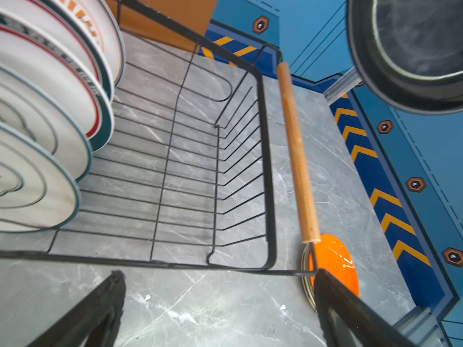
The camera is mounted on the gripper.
If I nudge the gripper to the left, will it move toward the black plate @ (431, 54)? (yes/no)
No.
From where the camera sits, is the orange plate @ (334, 261) closer or farther than the black plate @ (431, 54)?
farther
Relative to where the black plate @ (431, 54) is in the frame, is the orange plate @ (334, 261) up or down?
down
Should the robot move its gripper left or right to line up with the orange plate @ (334, 261)?
right
